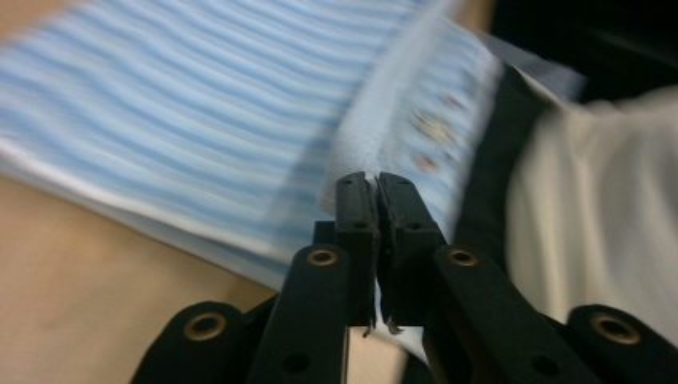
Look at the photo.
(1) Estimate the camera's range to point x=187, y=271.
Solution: 14.3 cm
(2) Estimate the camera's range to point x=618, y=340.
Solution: 5.4 cm
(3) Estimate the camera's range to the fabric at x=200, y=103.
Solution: 19.0 cm
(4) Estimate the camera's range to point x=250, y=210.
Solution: 16.4 cm
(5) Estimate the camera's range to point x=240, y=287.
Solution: 14.5 cm
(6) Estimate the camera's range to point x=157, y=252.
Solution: 14.5 cm
